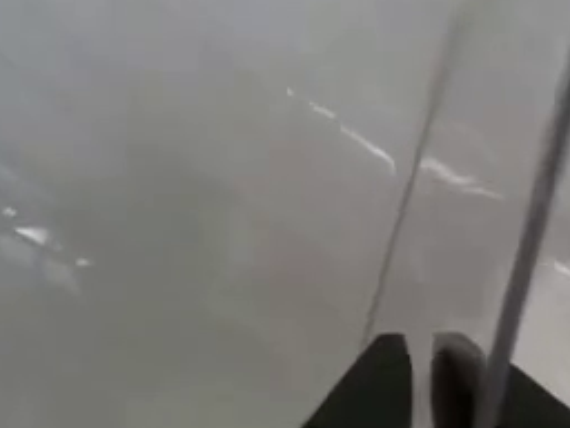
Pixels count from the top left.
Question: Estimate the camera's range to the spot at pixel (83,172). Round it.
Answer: Roughly 15 centimetres.

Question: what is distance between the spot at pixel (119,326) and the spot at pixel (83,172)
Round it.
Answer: Roughly 3 centimetres.

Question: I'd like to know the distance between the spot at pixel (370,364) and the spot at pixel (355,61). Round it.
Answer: Roughly 8 centimetres.

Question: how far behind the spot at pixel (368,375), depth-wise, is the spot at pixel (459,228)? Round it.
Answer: Roughly 7 centimetres.

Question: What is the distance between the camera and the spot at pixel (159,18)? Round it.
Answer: Roughly 15 centimetres.

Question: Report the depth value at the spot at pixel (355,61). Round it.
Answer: Roughly 16 centimetres.

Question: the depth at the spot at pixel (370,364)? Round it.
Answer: Roughly 9 centimetres.

